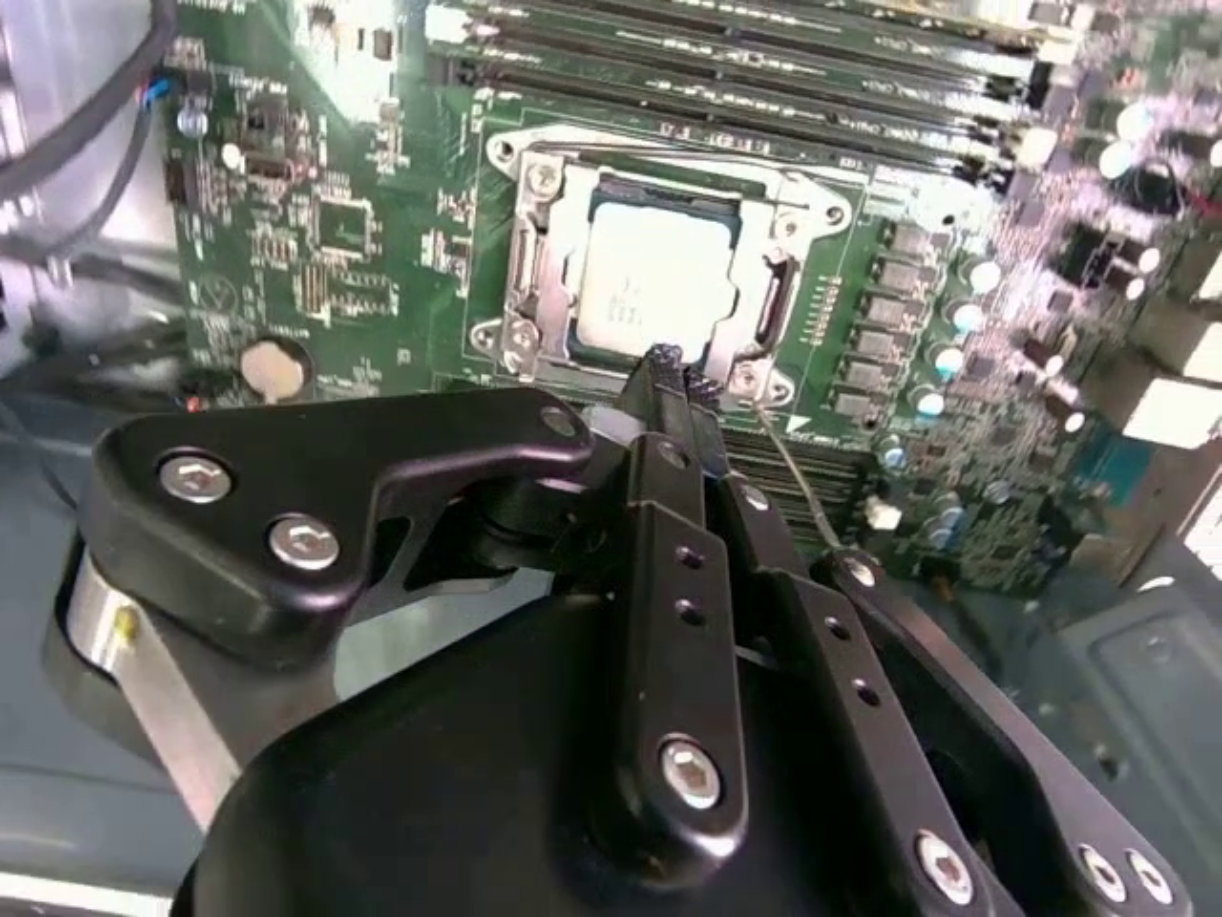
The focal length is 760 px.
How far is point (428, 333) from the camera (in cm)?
23.8
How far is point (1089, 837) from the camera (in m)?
0.079
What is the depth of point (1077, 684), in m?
0.208
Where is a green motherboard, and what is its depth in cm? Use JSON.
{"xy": [881, 211], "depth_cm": 21.1}
